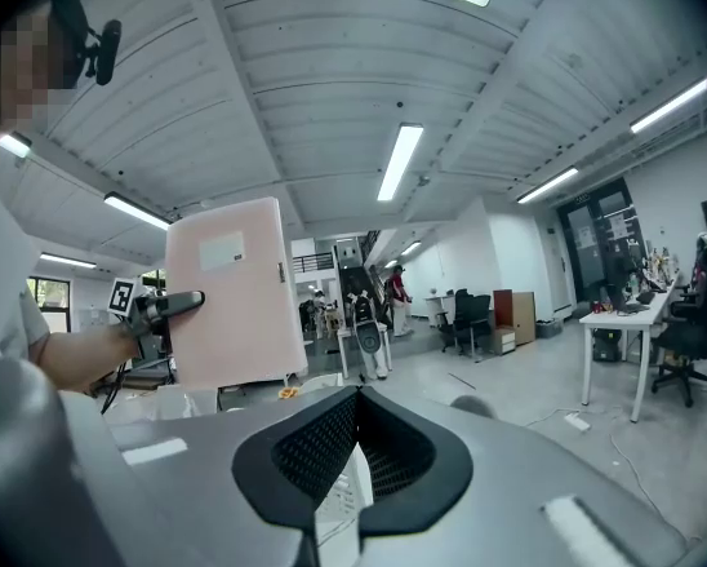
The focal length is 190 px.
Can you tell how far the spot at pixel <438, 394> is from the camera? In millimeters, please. approx. 1930 millimeters
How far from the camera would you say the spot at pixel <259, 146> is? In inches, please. approx. 59.6 inches
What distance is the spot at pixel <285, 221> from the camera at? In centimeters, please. approx. 356.3 centimeters
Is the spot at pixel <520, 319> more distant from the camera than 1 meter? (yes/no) yes
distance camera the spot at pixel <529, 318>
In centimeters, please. approx. 263.6 centimeters
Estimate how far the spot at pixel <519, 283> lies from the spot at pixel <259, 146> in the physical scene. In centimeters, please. approx. 429.9 centimeters
